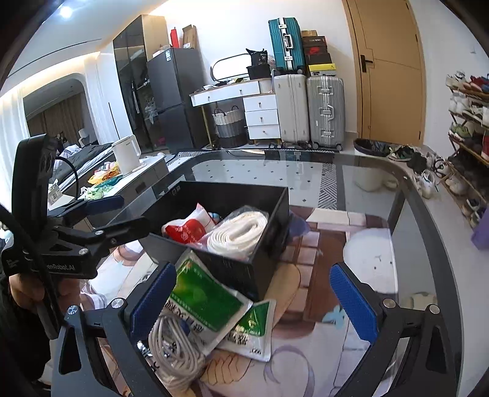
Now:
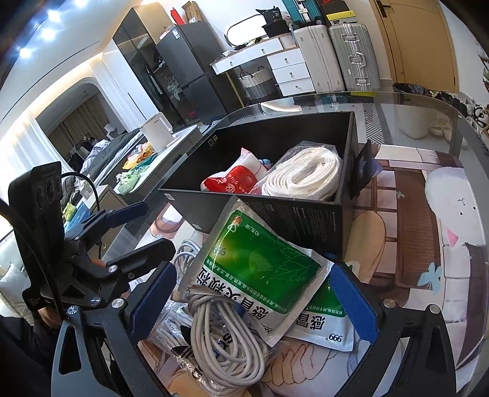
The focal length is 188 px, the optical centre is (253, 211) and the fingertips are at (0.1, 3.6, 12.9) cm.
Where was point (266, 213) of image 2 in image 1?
[207, 262]
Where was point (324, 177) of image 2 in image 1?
[254, 237]
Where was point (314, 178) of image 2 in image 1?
[245, 238]
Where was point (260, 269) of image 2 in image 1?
[200, 299]
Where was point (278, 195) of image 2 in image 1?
[216, 250]
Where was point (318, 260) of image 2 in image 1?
[241, 299]
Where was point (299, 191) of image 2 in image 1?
[233, 247]
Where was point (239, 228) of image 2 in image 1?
[189, 270]
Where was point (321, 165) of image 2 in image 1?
[254, 227]
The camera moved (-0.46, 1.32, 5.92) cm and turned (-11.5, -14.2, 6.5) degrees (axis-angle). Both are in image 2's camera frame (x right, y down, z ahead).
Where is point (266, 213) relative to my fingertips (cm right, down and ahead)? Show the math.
Same point in image 1: (207, 262)
Lens distortion: too large to triangulate
Depth ~ 11.7 cm
Right of the camera = (x - centre x) * depth / focal length = (266 - 253) * 11.7 / 188 = 0.8 cm
Down from the camera = (y - centre y) * depth / focal length = (213 - 211) * 11.7 / 188 = 0.1 cm
From the fingertips = (right, down, depth) - fingertips = (0.8, 0.1, 11.7) - (0.1, 3.6, 12.9) = (0.7, -3.5, -1.2) cm
Between the fingers? no
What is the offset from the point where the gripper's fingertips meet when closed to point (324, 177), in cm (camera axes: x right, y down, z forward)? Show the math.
Same point in image 1: (254, 237)
Lens distortion: too large to triangulate
Depth ~ 14.0 cm
Right of the camera ~ 5.6 cm
Down from the camera ~ -2.7 cm
From the fingertips = (right, down, depth) - fingertips = (5.6, -2.7, 14.0) - (0.1, 3.6, 12.9) = (5.5, -6.3, 1.1) cm
Between the fingers? no
